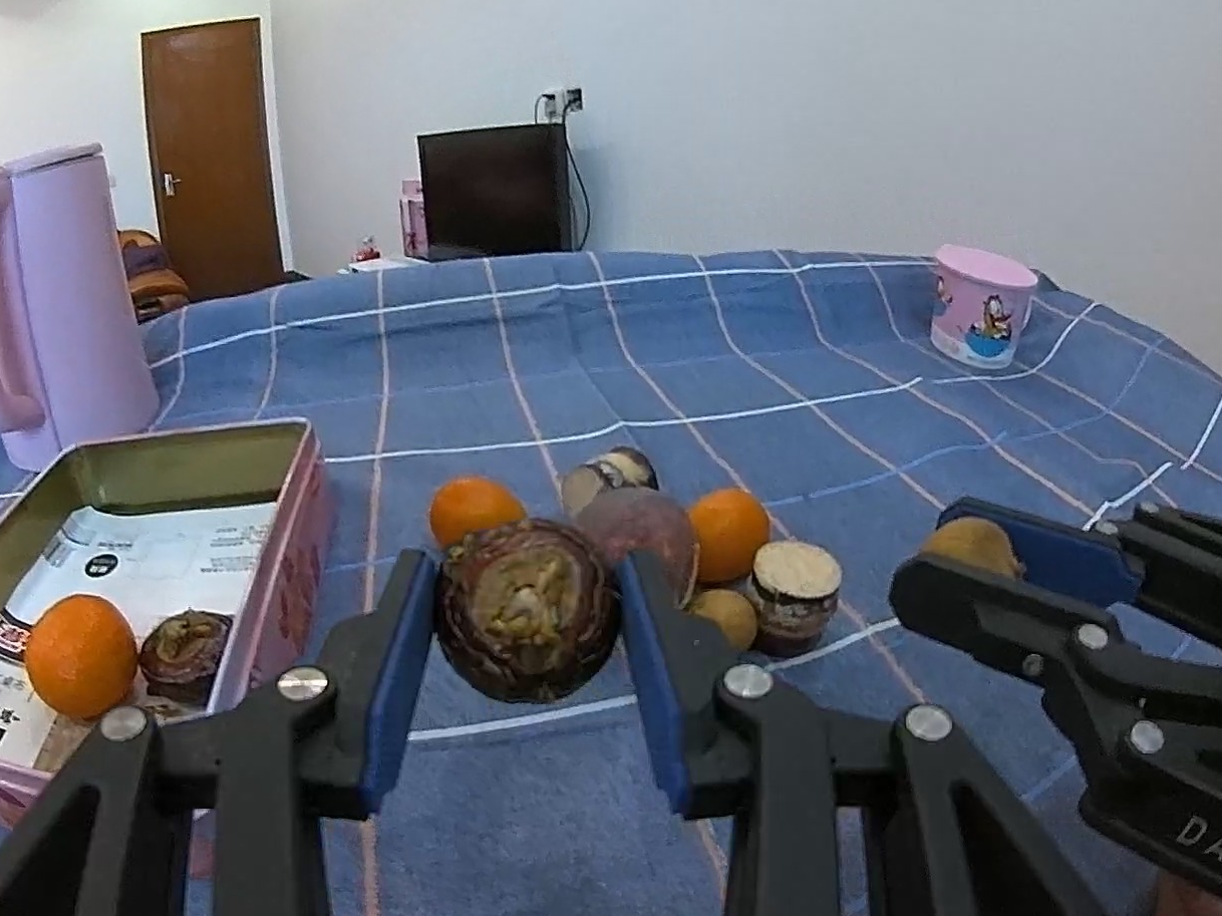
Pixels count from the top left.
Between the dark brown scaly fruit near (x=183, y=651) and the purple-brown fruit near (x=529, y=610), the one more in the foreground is the purple-brown fruit.
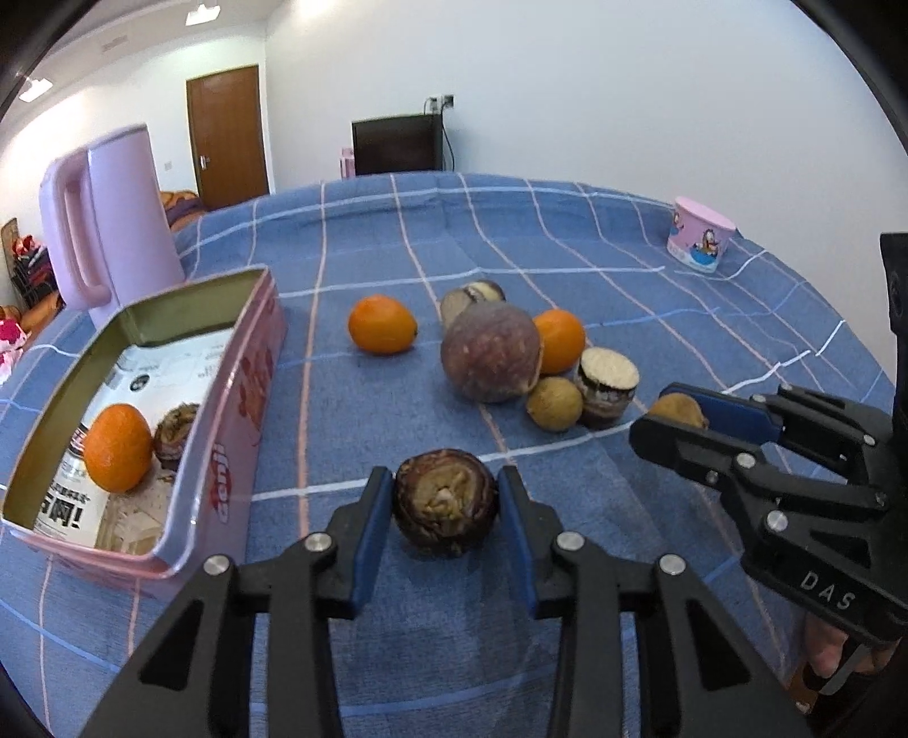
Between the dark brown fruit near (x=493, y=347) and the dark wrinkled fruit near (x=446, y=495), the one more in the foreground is the dark wrinkled fruit.
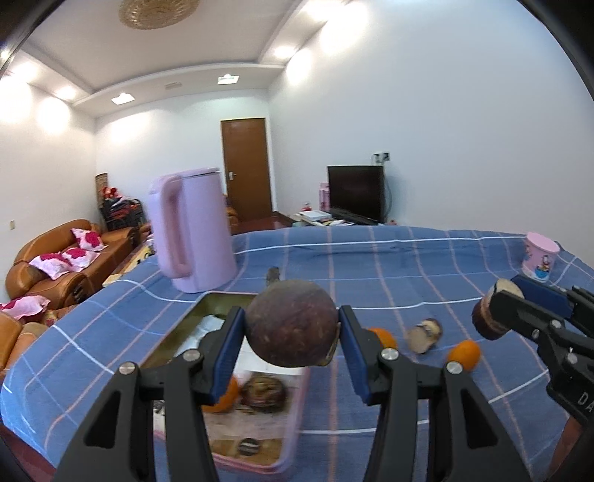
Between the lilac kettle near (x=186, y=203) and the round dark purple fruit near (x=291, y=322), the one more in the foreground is the round dark purple fruit.
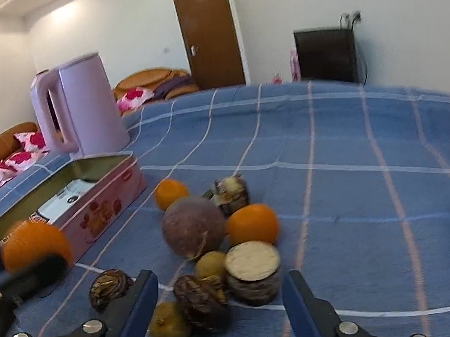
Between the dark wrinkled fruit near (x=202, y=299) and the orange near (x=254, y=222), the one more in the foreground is the dark wrinkled fruit.
